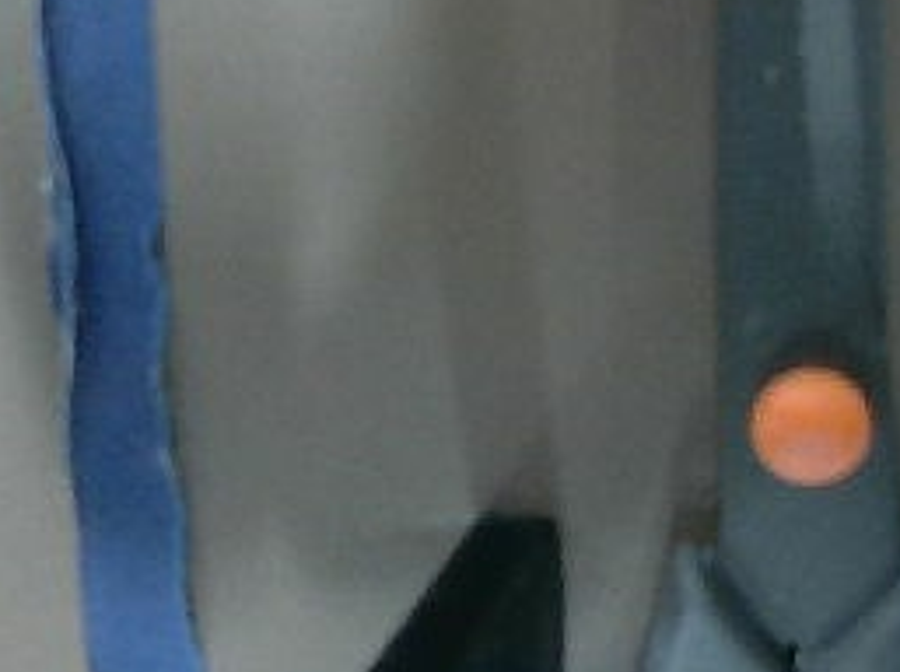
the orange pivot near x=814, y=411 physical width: 10 millimeters
